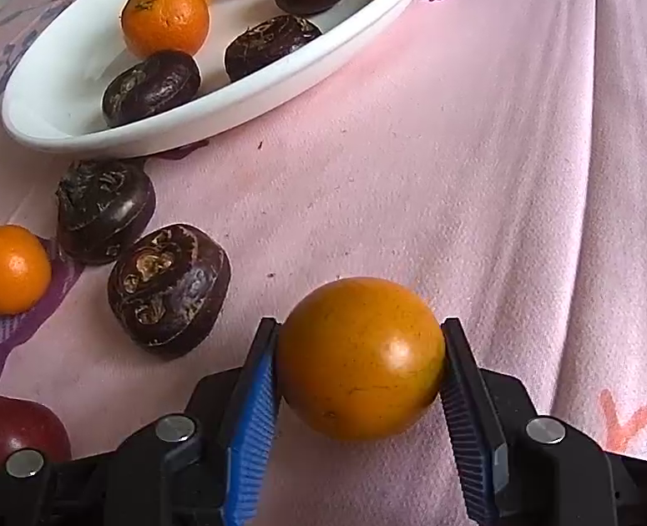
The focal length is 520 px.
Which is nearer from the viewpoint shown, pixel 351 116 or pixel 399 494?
pixel 399 494

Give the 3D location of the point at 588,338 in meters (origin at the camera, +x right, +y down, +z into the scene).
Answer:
(0.066, 0.021, 0.117)

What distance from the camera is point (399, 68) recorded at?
0.665 ft

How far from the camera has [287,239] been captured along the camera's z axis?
170 mm

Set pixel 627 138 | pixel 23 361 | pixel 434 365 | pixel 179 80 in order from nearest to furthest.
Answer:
pixel 434 365 → pixel 627 138 → pixel 23 361 → pixel 179 80

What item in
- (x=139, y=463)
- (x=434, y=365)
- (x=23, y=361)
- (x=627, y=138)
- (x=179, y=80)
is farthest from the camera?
(x=179, y=80)

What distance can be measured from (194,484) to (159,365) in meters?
0.090

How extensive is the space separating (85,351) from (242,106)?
0.341 ft

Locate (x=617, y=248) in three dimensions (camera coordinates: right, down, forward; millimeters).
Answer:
(81, -2, 127)

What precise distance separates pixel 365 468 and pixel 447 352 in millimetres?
38

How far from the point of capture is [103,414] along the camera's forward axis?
0.503 ft

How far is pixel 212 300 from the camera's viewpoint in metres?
0.151

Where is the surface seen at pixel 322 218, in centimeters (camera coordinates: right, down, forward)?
(0.0, -1.5, 17.1)

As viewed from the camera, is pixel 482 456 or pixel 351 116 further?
pixel 351 116

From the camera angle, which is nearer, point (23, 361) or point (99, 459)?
point (99, 459)

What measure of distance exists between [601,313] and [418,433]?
5.6 centimetres

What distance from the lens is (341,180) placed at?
0.177 meters

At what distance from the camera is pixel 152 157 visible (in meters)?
0.221

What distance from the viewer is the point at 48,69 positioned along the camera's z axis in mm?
271

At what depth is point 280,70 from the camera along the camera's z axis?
164 mm

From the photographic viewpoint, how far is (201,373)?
0.496 ft

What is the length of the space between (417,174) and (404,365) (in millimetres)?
86
